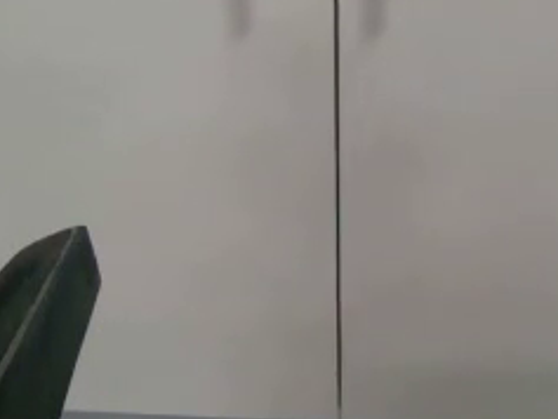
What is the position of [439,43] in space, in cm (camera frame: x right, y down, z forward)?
(9.2, -9.5, 45.2)

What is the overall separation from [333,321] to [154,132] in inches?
7.96

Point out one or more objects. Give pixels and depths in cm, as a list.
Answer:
- cabinet doors (337, 109): 48.3 cm

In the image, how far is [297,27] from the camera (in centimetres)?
45.0

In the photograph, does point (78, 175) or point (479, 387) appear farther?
point (479, 387)

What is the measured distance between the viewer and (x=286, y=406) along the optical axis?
66.0 centimetres

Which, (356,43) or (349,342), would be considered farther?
(349,342)

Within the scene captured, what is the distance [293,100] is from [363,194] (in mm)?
84

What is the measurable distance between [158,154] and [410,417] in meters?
0.330

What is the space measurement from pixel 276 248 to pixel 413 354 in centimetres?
15.6

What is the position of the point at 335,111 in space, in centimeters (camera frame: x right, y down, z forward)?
(3.5, -5.9, 48.2)

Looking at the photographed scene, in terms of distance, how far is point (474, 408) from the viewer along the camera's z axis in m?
0.652

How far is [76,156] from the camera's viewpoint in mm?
515

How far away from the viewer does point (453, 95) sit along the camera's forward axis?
472mm

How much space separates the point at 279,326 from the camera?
0.599 m

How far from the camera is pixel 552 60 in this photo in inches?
17.84

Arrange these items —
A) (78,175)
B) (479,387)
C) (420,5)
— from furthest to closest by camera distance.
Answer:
(479,387)
(78,175)
(420,5)

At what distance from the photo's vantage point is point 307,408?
659 millimetres
